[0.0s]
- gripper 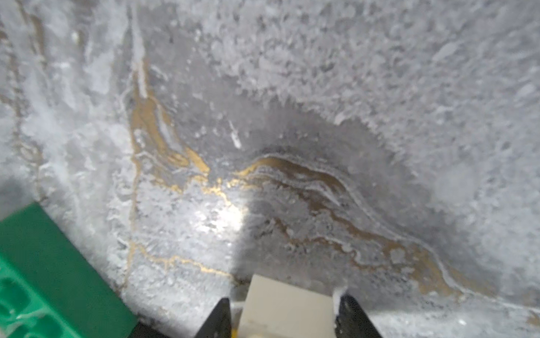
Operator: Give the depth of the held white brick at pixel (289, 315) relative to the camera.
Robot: approx. 8.1 centimeters
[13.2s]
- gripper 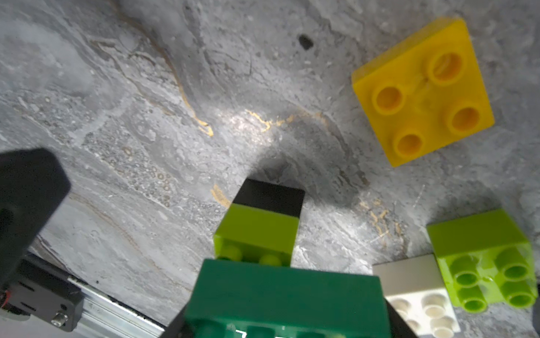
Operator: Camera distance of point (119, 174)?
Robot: approx. 13.7 centimeters
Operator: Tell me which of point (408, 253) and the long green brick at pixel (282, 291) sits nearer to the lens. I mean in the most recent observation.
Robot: the long green brick at pixel (282, 291)
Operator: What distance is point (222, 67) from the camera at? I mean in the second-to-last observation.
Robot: approx. 6.8 centimeters
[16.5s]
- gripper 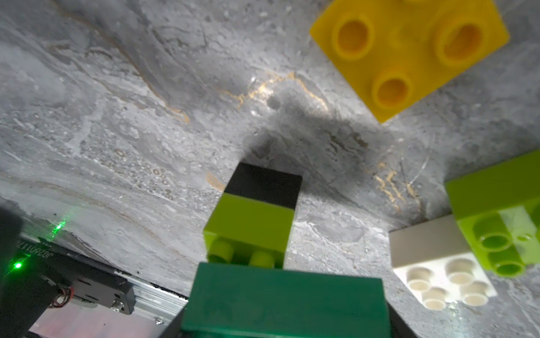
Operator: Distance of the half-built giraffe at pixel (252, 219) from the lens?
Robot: approx. 9.4 centimeters
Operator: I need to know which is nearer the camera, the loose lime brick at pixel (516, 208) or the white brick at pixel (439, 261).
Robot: the loose lime brick
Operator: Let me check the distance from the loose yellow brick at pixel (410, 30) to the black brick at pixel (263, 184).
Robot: approx. 7.3 centimeters
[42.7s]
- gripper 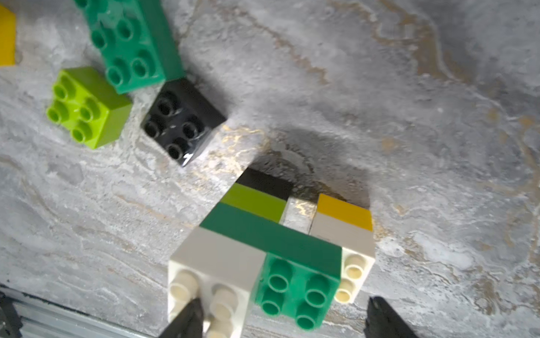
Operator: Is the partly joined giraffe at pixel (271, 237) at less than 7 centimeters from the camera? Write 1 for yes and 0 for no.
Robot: 0
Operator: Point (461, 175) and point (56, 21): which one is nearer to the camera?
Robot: point (461, 175)
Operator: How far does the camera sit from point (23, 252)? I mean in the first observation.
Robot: approx. 9.3 centimeters
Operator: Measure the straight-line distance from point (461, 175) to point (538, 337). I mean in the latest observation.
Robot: approx. 12.6 centimeters
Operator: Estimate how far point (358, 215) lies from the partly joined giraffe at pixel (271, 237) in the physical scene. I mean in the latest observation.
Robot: approx. 5.6 centimeters
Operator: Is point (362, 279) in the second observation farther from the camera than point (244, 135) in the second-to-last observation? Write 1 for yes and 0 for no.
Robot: 0
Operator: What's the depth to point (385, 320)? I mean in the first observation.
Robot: approx. 9.0 centimeters
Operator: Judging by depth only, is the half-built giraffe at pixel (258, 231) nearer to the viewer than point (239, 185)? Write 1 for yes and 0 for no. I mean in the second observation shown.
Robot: 1
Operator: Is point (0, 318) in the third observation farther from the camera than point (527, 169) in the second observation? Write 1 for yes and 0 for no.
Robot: 1
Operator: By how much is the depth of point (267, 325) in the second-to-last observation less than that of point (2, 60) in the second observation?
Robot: 5.0 centimeters
